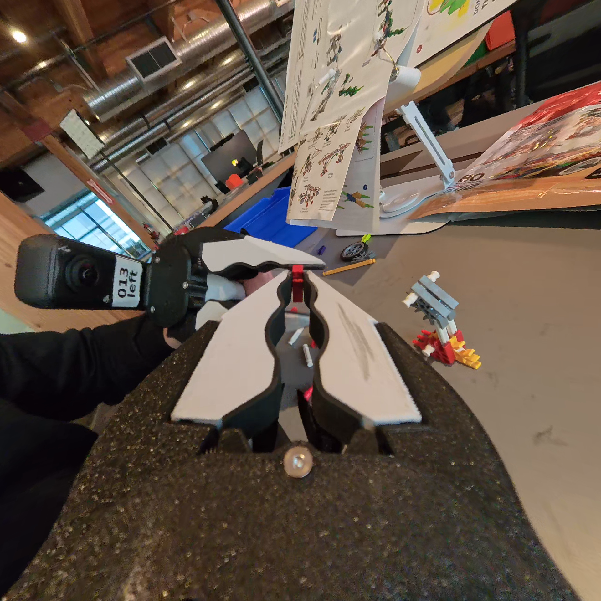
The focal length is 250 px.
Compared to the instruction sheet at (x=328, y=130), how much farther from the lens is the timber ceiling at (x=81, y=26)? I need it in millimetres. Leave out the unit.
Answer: 2532
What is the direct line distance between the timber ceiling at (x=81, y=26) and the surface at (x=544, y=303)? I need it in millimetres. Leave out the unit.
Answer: 4879
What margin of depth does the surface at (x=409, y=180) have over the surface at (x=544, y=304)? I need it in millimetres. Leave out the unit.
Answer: 317
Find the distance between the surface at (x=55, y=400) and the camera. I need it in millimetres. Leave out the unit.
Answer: 326
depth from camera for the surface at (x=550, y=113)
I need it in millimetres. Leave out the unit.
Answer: 387
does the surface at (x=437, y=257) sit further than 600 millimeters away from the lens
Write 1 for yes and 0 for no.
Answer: 0
